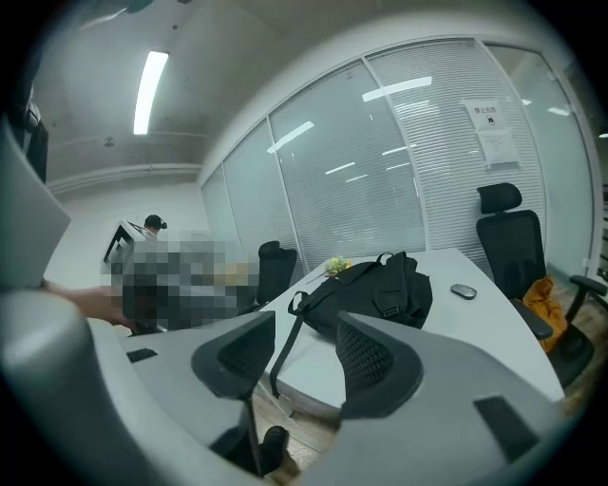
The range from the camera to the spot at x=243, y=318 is 9.0 centimeters.
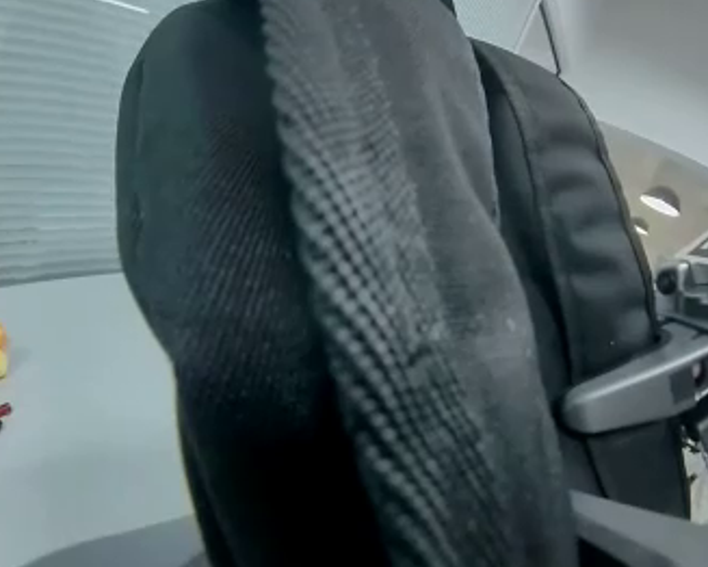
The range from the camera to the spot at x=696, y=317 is 14.1 centimeters.
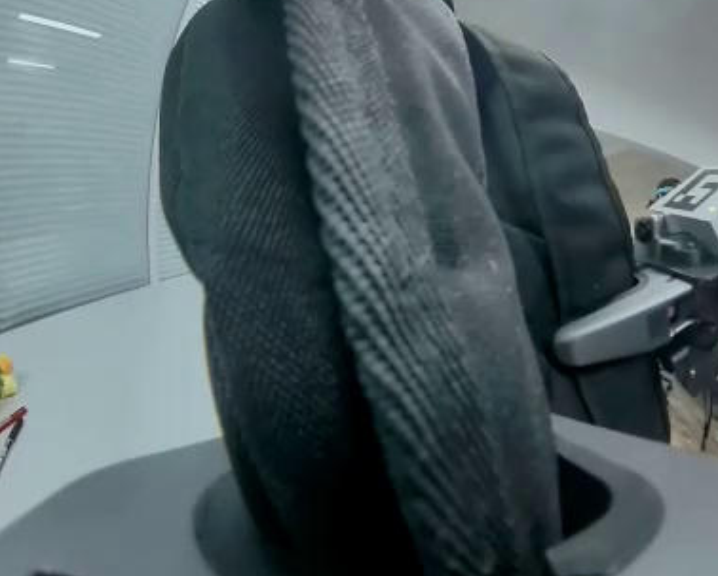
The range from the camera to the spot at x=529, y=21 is 162.2 centimeters.
